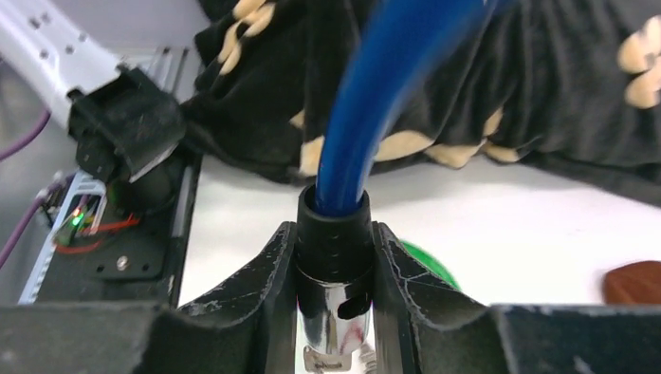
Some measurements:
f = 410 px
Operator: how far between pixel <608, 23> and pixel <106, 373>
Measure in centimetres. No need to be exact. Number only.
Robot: 55
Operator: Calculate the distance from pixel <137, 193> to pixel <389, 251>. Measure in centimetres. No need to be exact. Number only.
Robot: 36
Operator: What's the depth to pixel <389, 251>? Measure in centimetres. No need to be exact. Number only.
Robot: 11
